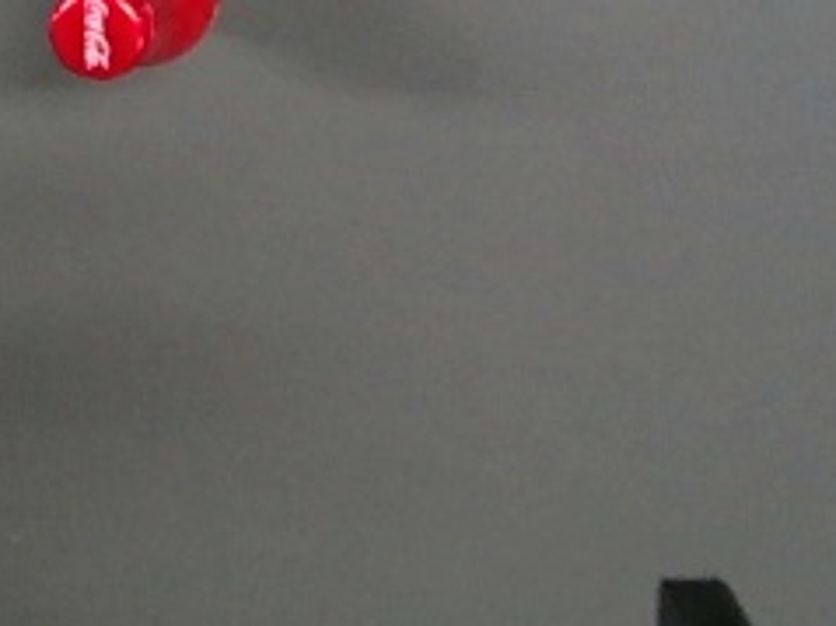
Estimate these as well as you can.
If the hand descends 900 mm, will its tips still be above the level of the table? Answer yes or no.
no
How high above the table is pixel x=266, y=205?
It's 0 mm up.
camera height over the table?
The camera is at 565 mm.
